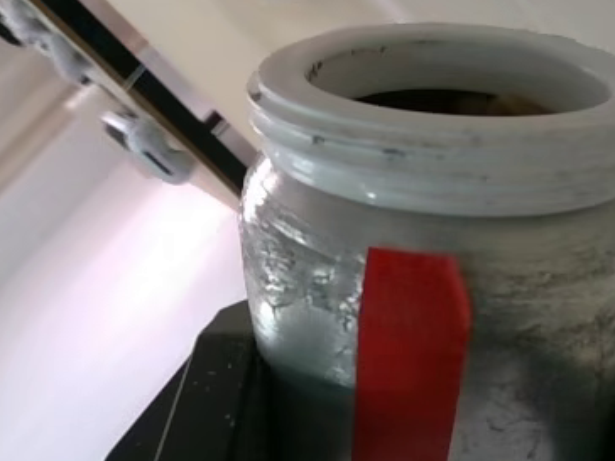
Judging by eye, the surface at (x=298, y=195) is 2.5 in from the camera.
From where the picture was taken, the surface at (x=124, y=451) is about 2.6 in away.
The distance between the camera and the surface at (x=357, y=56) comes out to 2.9 in.
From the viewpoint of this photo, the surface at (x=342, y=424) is 2.6 in away.
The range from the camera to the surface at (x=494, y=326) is 2.3 in.
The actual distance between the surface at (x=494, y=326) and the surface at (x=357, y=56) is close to 1.3 in.
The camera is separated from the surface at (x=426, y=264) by 2.2 in.
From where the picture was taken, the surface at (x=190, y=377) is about 2.8 in away.
